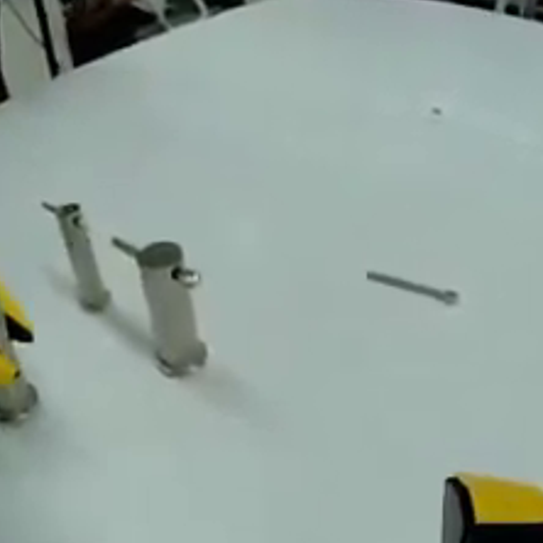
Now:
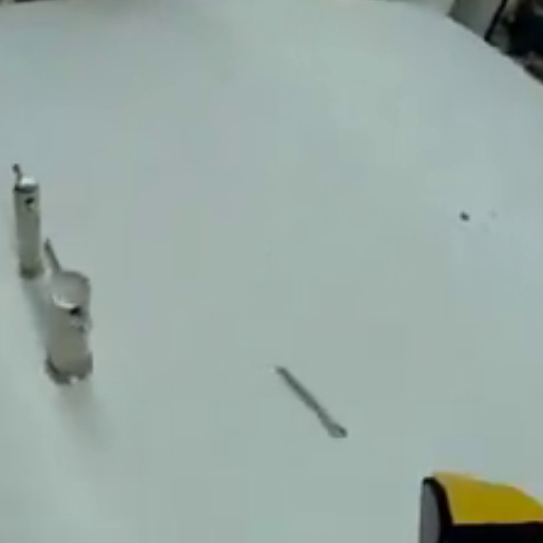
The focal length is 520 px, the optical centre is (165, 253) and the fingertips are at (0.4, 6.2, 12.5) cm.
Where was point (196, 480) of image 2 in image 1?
[361, 391]
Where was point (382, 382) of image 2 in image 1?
[458, 248]
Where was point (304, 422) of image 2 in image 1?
[418, 304]
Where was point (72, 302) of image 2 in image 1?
[169, 264]
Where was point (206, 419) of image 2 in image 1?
[335, 340]
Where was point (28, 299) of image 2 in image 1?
[108, 327]
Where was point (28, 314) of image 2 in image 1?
[115, 338]
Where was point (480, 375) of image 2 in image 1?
[529, 209]
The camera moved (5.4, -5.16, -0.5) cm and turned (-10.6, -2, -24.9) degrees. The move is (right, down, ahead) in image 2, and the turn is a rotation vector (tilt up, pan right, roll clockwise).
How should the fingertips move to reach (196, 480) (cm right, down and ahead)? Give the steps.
In image 1: (361, 391)
Lens distortion: large, but it has little effect on this depth
With the camera's turn undone = (361, 391) rotated by (10.6, 2, 24.9) degrees = (318, 366)
Disparity in x = 318 - 196 = 122 px
Pixels from centre = 318 - 165 = 153 px
Depth = (focal length × move right - pixels from centre × move ahead) / disparity = (520 × 5.4 - 153 × (-0.5)) / 122 = (2808 - (-76.5)) / 122 = 2884.5 / 122 = 23.6 cm
Right of the camera ≈ 1.5 cm
Down from the camera ≈ 11.1 cm
Offset = (right, down, depth) - fingertips = (1.5, 11.1, 23.6) - (0.4, 6.2, 12.5) = (1.1, 4.9, 11.1) cm
Between the fingers? no
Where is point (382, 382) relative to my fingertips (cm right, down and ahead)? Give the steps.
In image 1: (458, 248)
Lens distortion: large, but it has little effect on this depth
With the camera's turn undone = (458, 248) rotated by (10.6, 2, 24.9) degrees = (476, 284)
Disparity in y = 284 - 382 = -98 px
Pixels from centre = 284 - 253 = 31 px
Depth = (focal length × move down - pixels from centre × move ahead) / disparity = (520 × (-5.16) - 31 × (-0.5)) / (-98) = (-2683.2 - (-15.5)) / (-98) = -2667.7 / (-98) = 27.2 cm
Right of the camera ≈ 12.3 cm
Down from the camera ≈ 7.4 cm
Offset = (right, down, depth) - fingertips = (12.3, 7.4, 27.2) - (0.4, 6.2, 12.5) = (11.9, 1.2, 14.7) cm
Between the fingers? no
